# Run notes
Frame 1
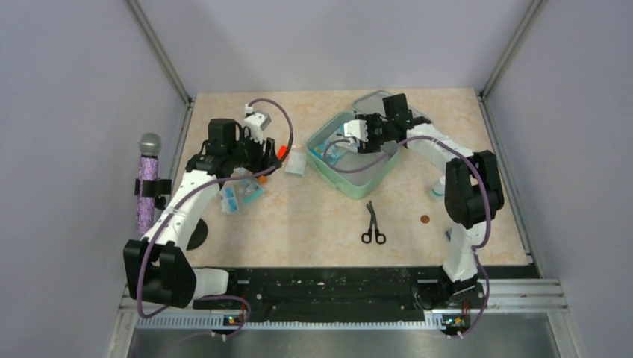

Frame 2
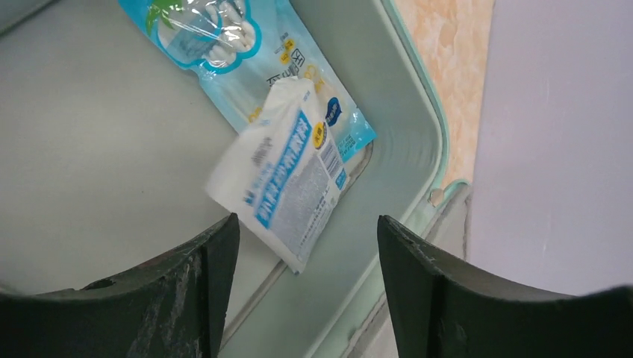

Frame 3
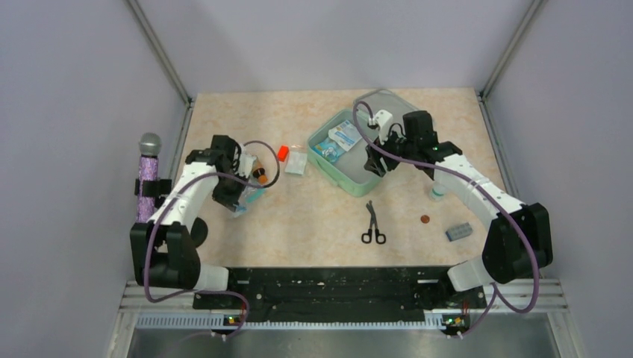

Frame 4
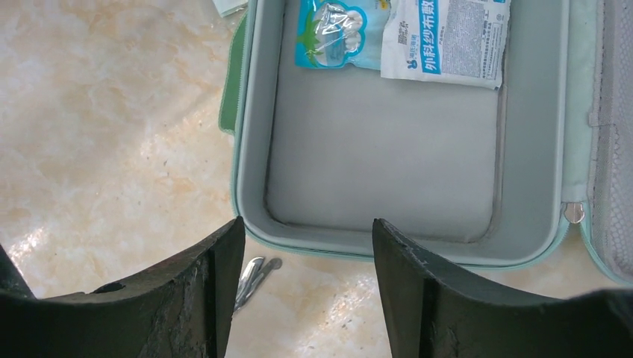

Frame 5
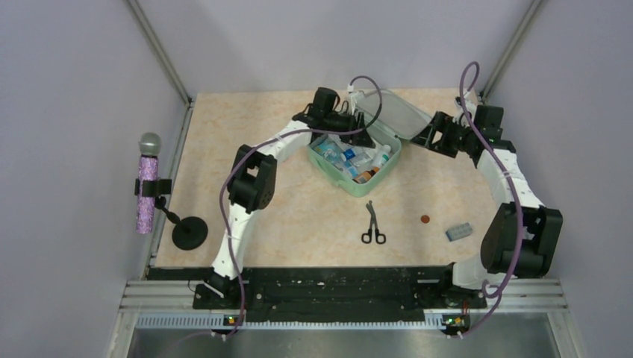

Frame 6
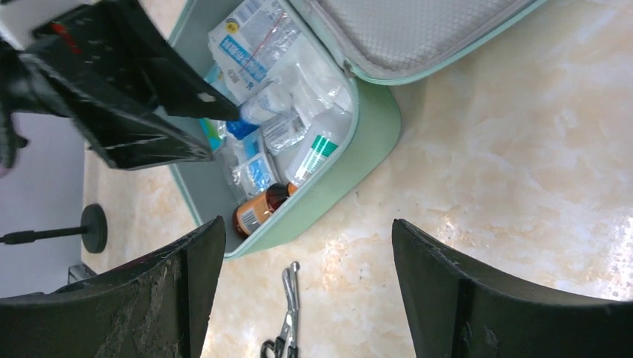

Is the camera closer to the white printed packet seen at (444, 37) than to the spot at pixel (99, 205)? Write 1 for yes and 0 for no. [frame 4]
1
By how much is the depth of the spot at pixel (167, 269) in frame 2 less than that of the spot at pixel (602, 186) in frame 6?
12.7 centimetres
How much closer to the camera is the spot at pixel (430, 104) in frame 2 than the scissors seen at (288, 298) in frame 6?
16.0 centimetres
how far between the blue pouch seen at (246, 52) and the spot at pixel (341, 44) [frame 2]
6.6 centimetres
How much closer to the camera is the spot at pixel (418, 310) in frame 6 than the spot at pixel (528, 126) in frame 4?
14.6 centimetres
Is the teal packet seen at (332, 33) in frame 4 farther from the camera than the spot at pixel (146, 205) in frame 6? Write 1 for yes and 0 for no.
0
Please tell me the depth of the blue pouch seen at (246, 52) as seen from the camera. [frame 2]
19.1 centimetres
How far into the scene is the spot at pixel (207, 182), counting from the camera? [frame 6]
38.3 centimetres
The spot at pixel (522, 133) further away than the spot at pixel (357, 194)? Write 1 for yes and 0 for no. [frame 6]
0
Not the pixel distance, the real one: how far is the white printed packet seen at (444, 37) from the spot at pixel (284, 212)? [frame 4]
20.4 centimetres
